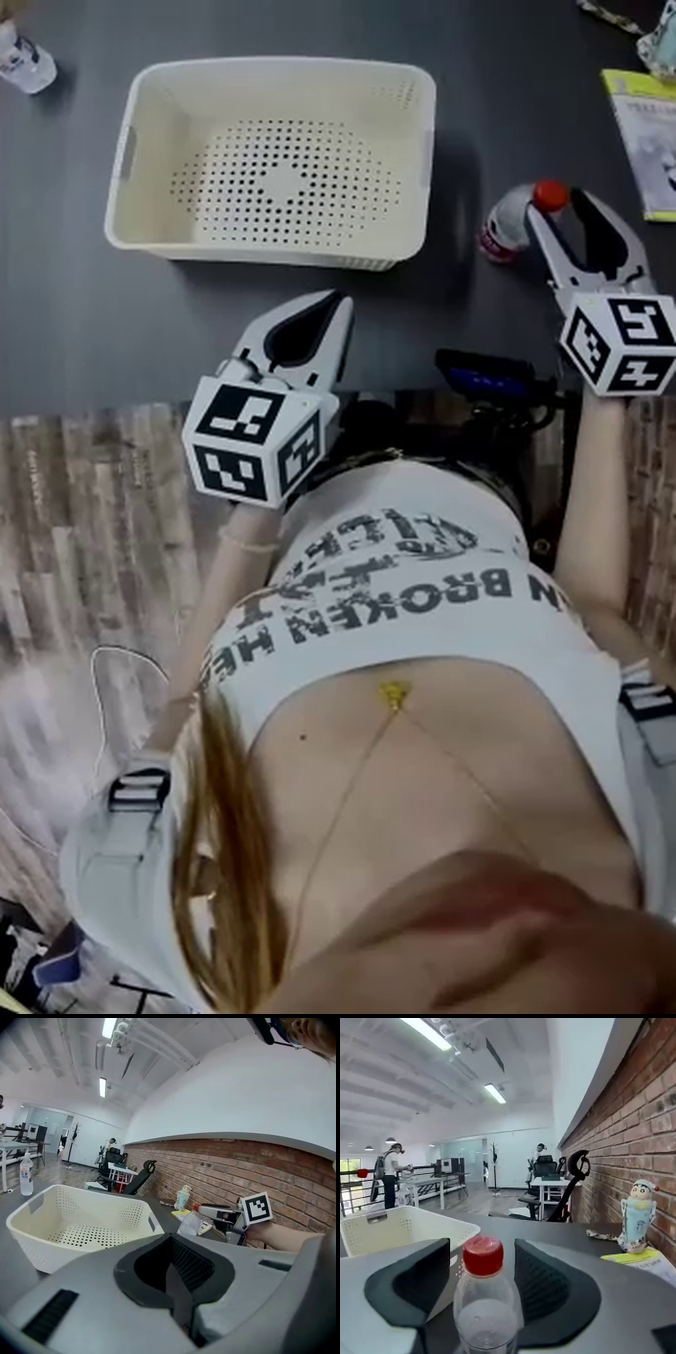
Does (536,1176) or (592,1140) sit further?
(536,1176)

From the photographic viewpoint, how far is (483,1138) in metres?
5.260

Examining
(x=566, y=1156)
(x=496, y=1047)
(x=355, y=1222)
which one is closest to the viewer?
(x=355, y=1222)

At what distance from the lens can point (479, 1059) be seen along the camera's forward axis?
1.847 m

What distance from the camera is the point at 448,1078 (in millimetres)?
3139

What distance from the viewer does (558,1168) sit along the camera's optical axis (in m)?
3.230

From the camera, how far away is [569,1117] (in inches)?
54.55

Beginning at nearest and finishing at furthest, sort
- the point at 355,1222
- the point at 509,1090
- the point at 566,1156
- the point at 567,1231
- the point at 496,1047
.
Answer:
the point at 355,1222
the point at 567,1231
the point at 496,1047
the point at 566,1156
the point at 509,1090

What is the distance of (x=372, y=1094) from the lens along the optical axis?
2.777m

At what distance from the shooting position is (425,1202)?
374.0 centimetres

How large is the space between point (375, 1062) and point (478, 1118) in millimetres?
3907

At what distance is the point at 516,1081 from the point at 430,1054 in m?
2.280

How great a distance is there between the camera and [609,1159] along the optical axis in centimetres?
84.9

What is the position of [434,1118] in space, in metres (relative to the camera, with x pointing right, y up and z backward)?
(-3.206, 3.017, -5.379)

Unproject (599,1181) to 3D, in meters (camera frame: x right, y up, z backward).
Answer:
(0.715, 0.024, -1.079)

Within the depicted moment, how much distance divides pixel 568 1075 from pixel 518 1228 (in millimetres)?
1347

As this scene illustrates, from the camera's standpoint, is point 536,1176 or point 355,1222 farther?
point 536,1176

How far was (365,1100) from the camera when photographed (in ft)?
9.625

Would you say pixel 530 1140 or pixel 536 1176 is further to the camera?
pixel 530 1140

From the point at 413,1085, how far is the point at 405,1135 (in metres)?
2.419

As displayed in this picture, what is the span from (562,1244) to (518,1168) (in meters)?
4.700

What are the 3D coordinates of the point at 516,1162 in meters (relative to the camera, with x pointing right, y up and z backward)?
(0.318, 0.808, -5.106)

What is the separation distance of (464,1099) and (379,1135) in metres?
4.296
